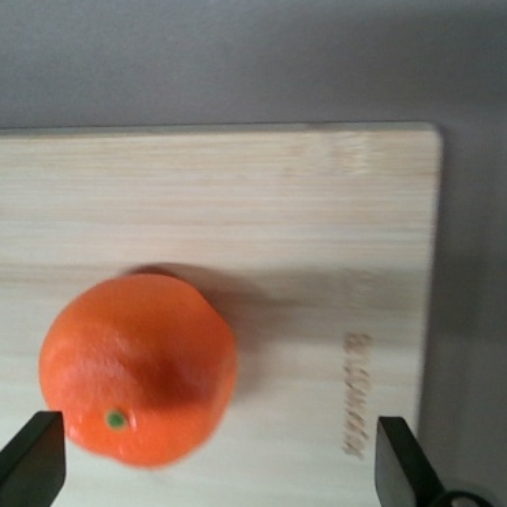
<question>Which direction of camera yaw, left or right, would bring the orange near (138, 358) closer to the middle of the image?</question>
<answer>Left.</answer>
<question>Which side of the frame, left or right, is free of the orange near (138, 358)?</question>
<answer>Right.</answer>
